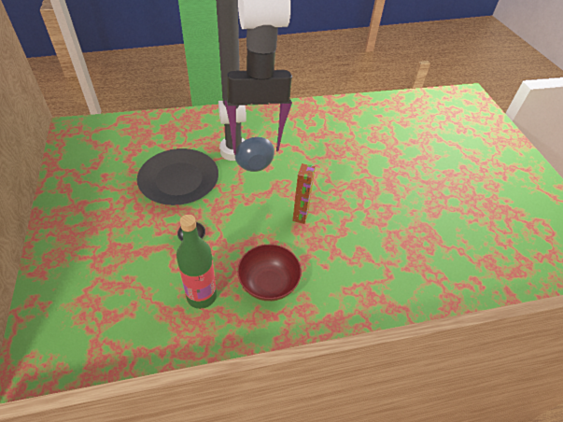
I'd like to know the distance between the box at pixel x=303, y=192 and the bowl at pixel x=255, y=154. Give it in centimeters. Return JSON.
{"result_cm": 29.0}
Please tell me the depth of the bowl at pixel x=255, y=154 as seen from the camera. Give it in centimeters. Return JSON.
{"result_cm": 88.3}
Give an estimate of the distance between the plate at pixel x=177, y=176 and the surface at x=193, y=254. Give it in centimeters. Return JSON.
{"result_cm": 50.0}
